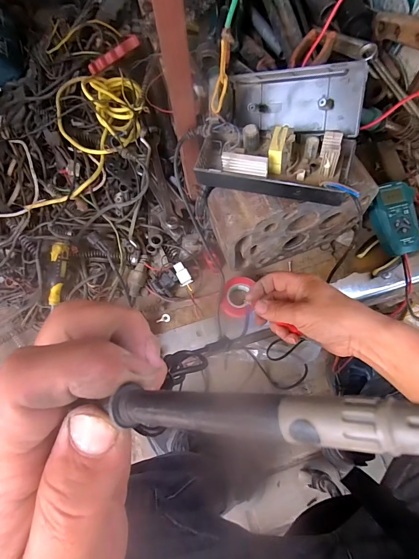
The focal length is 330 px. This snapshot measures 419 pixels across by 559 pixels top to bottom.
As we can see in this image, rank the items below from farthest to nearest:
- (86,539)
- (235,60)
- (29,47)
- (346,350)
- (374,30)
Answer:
(29,47)
(235,60)
(374,30)
(346,350)
(86,539)

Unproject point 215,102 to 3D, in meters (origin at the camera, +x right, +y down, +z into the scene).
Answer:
(0.006, -0.172, 0.317)

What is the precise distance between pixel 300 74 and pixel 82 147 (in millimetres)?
358

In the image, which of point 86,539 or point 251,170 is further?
point 251,170

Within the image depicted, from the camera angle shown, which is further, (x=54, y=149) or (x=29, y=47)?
(x=29, y=47)

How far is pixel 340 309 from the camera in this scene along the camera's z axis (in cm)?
31.8

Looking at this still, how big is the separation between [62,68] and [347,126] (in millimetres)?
540

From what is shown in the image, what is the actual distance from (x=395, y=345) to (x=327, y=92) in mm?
283

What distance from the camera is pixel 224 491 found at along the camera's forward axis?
663 mm

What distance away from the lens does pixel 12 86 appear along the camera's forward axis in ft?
1.97

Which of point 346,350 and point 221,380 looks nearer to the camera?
point 346,350

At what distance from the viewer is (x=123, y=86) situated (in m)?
0.55

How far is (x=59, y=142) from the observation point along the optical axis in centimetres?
55.3

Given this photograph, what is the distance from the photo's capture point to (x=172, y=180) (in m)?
0.54

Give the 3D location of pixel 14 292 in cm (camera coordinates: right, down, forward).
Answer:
(-30.9, 2.1, 51.6)

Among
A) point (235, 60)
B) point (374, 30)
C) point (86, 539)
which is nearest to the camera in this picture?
point (86, 539)

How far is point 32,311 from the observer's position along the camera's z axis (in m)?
0.50

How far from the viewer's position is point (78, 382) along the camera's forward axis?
0.10 metres

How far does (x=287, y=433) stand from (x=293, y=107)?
2.106 feet

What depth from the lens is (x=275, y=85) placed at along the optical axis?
1.274 ft

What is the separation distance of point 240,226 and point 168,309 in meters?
0.18

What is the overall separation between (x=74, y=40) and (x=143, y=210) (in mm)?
368

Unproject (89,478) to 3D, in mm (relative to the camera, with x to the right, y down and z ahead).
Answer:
(-36, 60, 99)
